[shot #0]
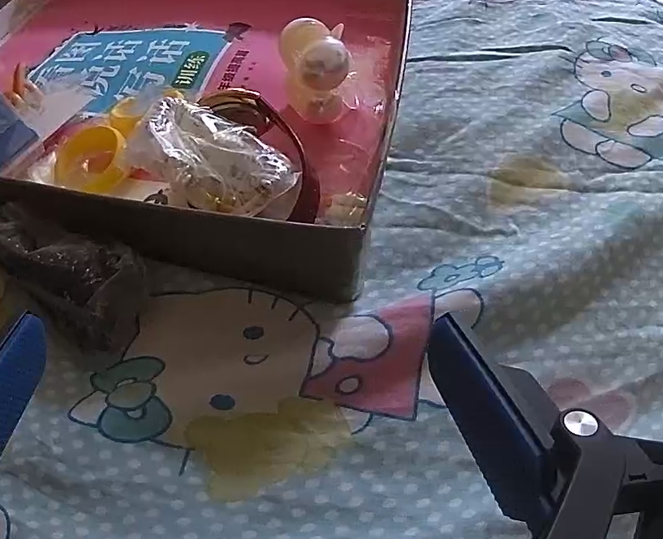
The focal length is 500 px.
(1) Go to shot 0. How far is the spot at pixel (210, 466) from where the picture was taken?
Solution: Roughly 14.0 cm.
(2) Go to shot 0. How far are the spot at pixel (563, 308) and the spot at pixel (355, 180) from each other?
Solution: Roughly 9.8 cm.
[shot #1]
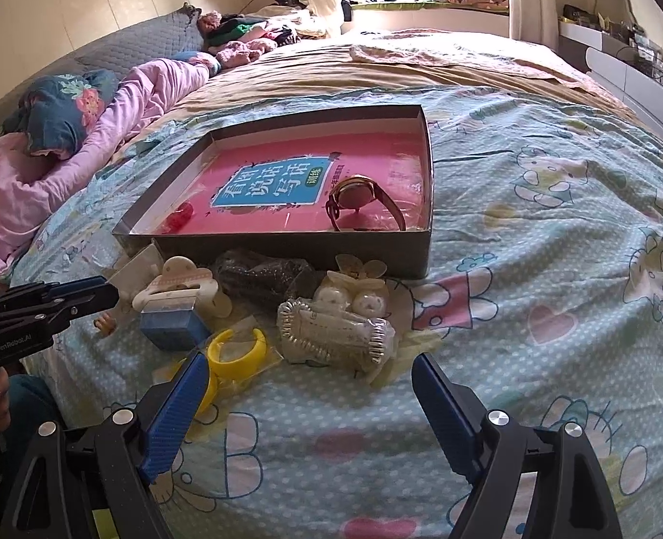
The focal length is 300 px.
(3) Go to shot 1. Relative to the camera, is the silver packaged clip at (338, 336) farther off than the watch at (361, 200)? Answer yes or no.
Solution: No.
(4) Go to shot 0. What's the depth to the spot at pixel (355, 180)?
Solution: Roughly 20.3 cm.
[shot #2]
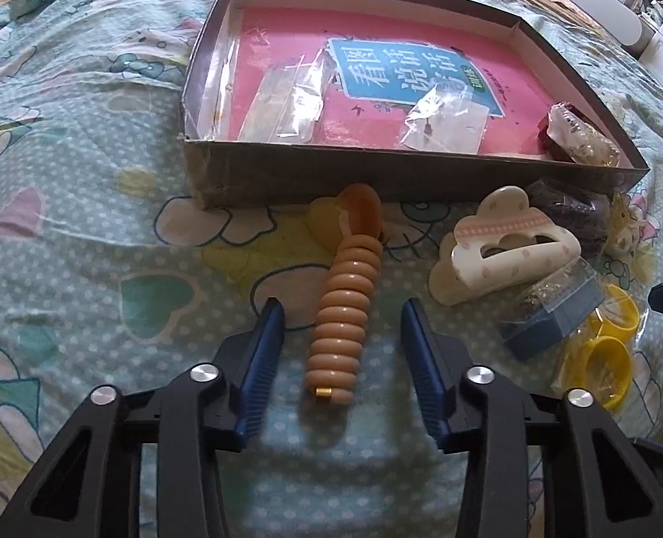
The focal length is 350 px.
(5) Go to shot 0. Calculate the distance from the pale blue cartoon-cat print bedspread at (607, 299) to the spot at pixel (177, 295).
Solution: Roughly 16.0 cm.
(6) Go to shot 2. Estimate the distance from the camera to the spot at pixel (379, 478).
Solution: Roughly 10.2 cm.
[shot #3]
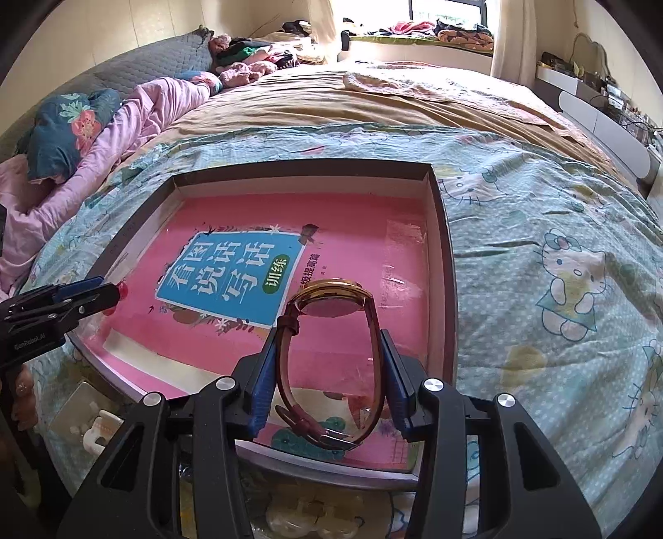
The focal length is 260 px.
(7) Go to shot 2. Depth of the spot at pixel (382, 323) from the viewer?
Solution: Roughly 13.0 cm.
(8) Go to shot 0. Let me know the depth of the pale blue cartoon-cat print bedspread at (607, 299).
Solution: Roughly 16.8 cm.
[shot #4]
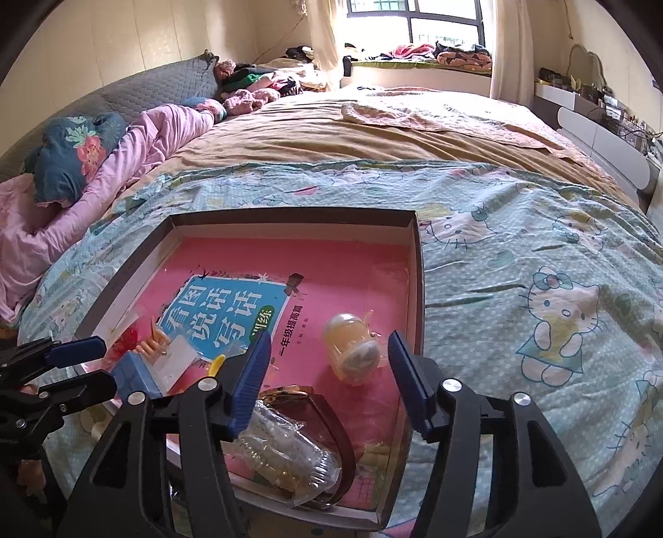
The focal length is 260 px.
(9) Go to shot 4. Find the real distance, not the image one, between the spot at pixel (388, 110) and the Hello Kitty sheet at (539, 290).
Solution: Roughly 66.9 cm.
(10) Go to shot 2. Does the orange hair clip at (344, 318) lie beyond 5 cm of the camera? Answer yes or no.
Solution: Yes.
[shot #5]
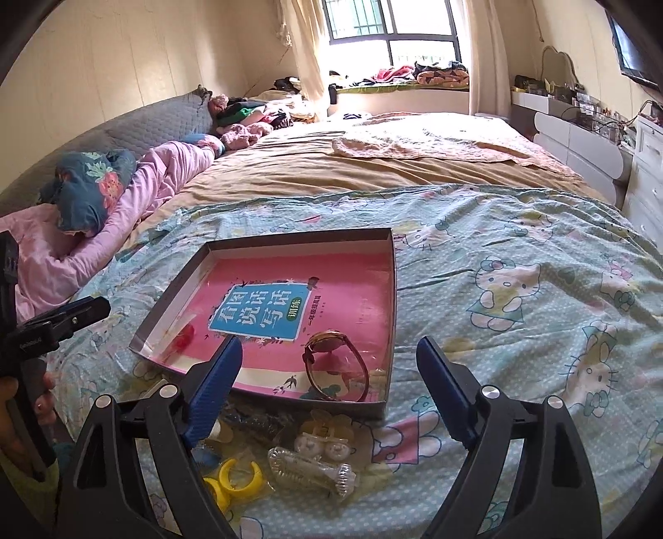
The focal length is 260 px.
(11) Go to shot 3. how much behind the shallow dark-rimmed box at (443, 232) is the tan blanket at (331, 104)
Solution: Roughly 33.9 cm.
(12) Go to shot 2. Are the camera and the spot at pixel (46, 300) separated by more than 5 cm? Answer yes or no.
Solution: Yes.
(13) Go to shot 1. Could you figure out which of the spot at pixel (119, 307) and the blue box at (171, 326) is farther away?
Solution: The spot at pixel (119, 307).
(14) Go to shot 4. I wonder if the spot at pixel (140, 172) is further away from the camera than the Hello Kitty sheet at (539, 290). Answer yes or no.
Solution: Yes.
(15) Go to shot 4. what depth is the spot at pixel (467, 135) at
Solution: Roughly 46.3 cm.
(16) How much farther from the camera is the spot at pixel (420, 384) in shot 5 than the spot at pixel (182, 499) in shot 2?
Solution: 15.1 cm.
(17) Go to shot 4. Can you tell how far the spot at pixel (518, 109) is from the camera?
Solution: Roughly 83.4 cm.
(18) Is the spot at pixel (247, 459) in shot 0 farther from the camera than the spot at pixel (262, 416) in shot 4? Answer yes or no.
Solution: Yes.
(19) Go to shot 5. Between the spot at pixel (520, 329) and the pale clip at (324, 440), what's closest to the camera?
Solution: The pale clip at (324, 440).
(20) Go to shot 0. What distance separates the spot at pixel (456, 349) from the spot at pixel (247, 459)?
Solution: Roughly 7.4 cm.
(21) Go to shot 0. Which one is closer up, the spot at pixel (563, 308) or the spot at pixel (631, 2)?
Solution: The spot at pixel (563, 308).
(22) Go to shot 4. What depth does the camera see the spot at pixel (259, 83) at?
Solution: Roughly 147.4 cm.
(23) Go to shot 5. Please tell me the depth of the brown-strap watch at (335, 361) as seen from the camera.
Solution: Roughly 23.2 cm.
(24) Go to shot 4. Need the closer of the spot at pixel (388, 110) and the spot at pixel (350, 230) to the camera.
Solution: The spot at pixel (350, 230).
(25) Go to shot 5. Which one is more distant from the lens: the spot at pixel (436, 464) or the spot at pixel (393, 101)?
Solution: The spot at pixel (393, 101).
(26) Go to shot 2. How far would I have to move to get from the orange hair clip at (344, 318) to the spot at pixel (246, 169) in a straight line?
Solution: Roughly 6.6 cm.
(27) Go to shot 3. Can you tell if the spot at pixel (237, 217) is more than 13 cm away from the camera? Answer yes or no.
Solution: Yes.
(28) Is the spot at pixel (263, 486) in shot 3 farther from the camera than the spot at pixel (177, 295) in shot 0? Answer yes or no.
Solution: No.
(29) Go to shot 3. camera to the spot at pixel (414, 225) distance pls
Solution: Roughly 20.1 cm.
